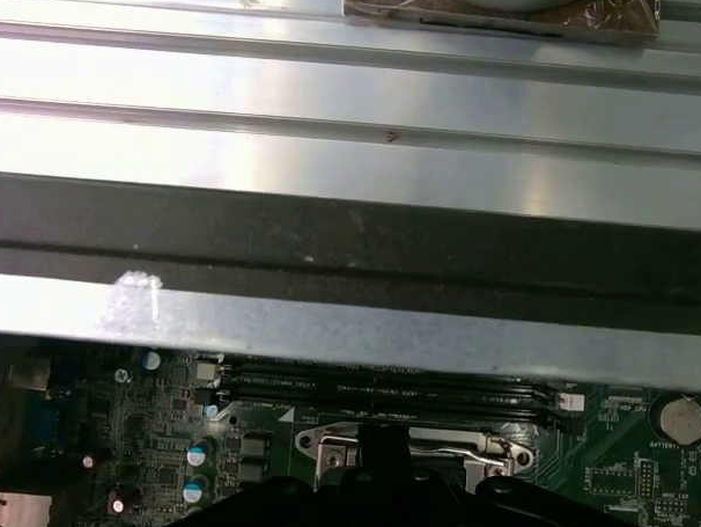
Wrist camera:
camera range to pixel <543, 238> (m) = 0.05
camera depth of pixel <53, 130> (m) = 0.23
nearer item, pixel <642, 465> vs pixel <182, 59> = pixel <642, 465>
sensor-to-pixel <494, 181> distance (m) = 0.23
distance camera to pixel <613, 72> (m) = 0.24
pixel <104, 127> depth value (m) = 0.23
